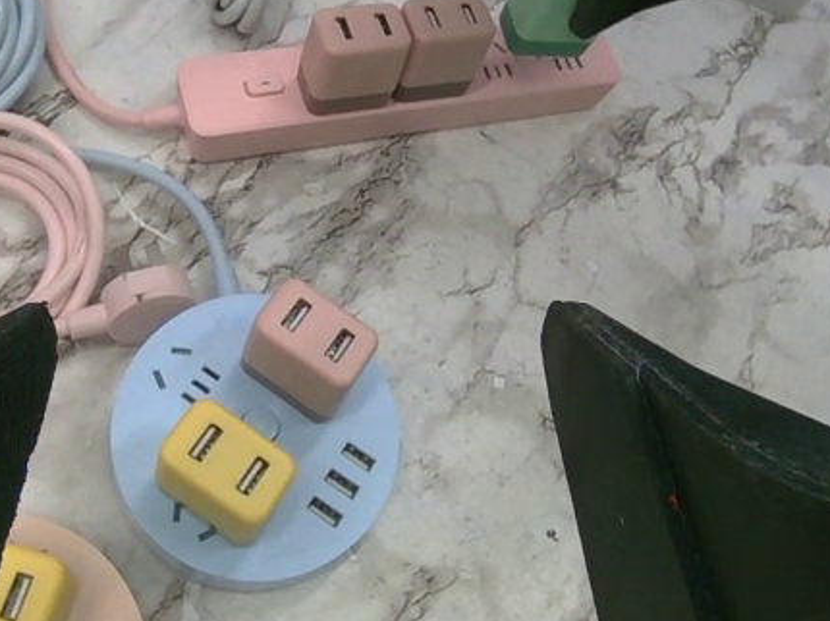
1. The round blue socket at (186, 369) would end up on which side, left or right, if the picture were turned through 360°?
Left
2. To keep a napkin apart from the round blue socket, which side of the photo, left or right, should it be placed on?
Right
